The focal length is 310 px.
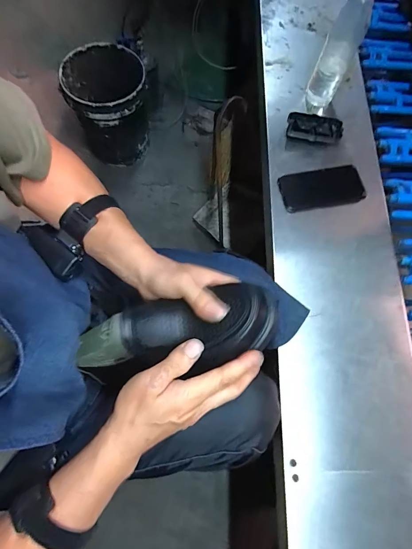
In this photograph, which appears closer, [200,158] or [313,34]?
[313,34]

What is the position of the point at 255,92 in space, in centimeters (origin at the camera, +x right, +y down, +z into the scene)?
(23.1, -85.2, 146.5)

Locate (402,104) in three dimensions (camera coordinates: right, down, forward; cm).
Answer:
(48.0, -41.7, 76.6)

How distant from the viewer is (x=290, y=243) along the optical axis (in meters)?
0.594

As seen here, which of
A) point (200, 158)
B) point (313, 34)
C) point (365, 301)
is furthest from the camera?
point (200, 158)

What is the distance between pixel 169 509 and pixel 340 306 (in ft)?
3.423

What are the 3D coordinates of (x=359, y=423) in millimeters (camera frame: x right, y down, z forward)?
(242, 235, 493)

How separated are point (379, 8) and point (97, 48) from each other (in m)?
1.011

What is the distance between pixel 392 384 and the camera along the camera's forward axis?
0.515 m

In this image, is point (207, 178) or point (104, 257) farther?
point (207, 178)

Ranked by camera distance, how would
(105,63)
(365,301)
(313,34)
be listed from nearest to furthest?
(365,301)
(313,34)
(105,63)

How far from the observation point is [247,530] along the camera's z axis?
1.208m

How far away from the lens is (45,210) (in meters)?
0.385

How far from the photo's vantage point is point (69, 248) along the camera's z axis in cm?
38.2

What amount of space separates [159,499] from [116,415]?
3.615ft

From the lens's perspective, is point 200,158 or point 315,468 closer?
point 315,468

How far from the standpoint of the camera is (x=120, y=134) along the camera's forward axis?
1.397 metres

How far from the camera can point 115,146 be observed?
4.548 ft

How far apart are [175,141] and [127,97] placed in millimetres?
480

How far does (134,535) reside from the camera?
1104 millimetres

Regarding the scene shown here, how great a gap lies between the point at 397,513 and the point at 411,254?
17.73 inches

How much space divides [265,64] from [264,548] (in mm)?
1554

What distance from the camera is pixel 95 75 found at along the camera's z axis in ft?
4.343
